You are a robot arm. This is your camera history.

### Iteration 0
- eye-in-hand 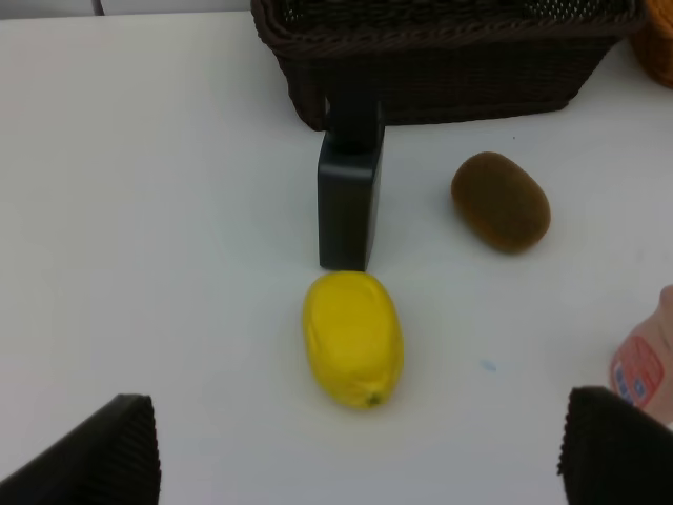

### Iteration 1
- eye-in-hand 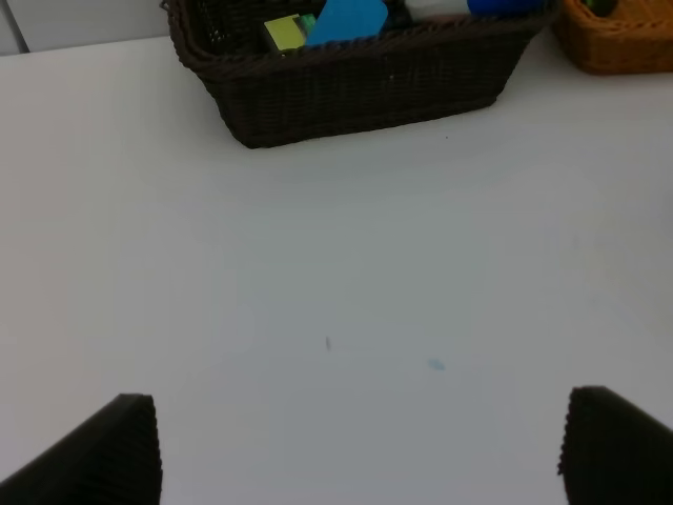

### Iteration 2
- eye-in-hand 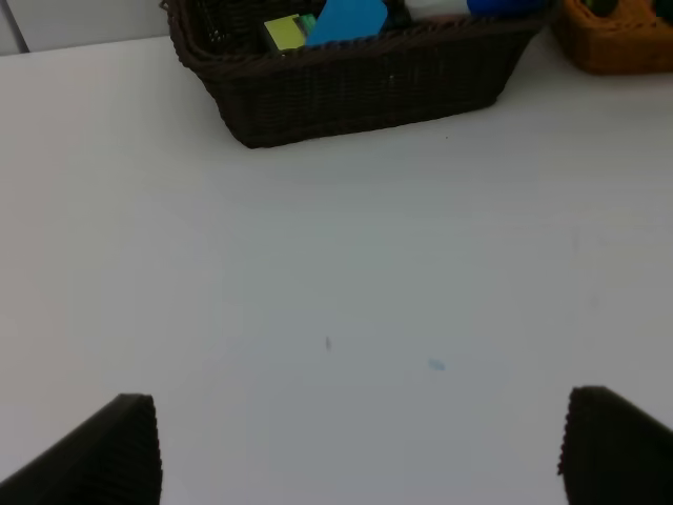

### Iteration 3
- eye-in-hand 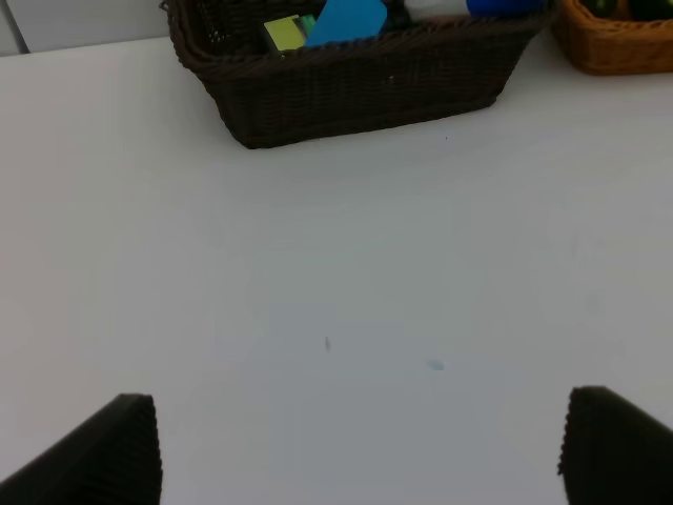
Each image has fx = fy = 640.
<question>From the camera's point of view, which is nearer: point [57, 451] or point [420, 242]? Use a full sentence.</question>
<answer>Between point [57, 451] and point [420, 242], the lens is nearest to point [57, 451].</answer>
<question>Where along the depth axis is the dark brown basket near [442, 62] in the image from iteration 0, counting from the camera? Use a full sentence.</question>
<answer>Measured from the camera, the dark brown basket near [442, 62] in the image from iteration 0 is 471 mm away.</answer>
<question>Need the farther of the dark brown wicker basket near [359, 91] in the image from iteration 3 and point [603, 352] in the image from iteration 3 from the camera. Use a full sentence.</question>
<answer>As for the dark brown wicker basket near [359, 91] in the image from iteration 3 and point [603, 352] in the image from iteration 3, the farther away is the dark brown wicker basket near [359, 91] in the image from iteration 3.</answer>
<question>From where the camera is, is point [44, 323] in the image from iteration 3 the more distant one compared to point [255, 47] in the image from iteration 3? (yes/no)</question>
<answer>No.</answer>
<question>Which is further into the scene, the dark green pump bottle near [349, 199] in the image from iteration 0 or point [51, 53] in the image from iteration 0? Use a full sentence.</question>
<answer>Measured from the camera, the farther of the dark green pump bottle near [349, 199] in the image from iteration 0 and point [51, 53] in the image from iteration 0 is point [51, 53] in the image from iteration 0.</answer>
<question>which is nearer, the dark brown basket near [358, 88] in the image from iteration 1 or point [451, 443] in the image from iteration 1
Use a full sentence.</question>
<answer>The dark brown basket near [358, 88] in the image from iteration 1 and point [451, 443] in the image from iteration 1 differ in depth, and the closer of them is point [451, 443] in the image from iteration 1.</answer>
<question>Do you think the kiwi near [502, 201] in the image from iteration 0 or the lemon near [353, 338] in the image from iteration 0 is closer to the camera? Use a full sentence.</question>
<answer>When the kiwi near [502, 201] in the image from iteration 0 and the lemon near [353, 338] in the image from iteration 0 are compared by distance to the camera, the closer is the lemon.</answer>
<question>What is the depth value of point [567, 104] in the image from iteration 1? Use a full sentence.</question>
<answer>Point [567, 104] in the image from iteration 1 appears at a camera distance of 564 mm.</answer>
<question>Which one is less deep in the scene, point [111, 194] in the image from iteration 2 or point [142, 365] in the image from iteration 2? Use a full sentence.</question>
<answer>Out of point [111, 194] in the image from iteration 2 and point [142, 365] in the image from iteration 2, closest to the camera is point [142, 365] in the image from iteration 2.</answer>
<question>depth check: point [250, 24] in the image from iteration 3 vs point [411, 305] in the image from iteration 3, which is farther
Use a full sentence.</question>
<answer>Between point [250, 24] in the image from iteration 3 and point [411, 305] in the image from iteration 3, the one lying at greater depth is point [250, 24] in the image from iteration 3.</answer>
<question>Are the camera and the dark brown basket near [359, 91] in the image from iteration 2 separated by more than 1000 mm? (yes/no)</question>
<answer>No.</answer>
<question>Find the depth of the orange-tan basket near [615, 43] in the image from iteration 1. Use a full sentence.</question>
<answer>The orange-tan basket near [615, 43] in the image from iteration 1 is at a depth of 547 mm.</answer>
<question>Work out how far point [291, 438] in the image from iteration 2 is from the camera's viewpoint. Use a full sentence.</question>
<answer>From where the picture was taken, point [291, 438] in the image from iteration 2 is about 375 mm away.</answer>
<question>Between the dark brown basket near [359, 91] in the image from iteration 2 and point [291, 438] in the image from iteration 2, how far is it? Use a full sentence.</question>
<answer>The Euclidean distance from point [291, 438] in the image from iteration 2 to the dark brown basket near [359, 91] in the image from iteration 2 measures 265 mm.</answer>
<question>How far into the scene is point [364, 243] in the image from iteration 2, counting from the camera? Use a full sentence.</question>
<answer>In camera coordinates, point [364, 243] in the image from iteration 2 has a depth of 467 mm.</answer>
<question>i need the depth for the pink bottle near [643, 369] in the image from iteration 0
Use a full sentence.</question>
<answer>The pink bottle near [643, 369] in the image from iteration 0 lies at roughly 359 mm from the camera.</answer>
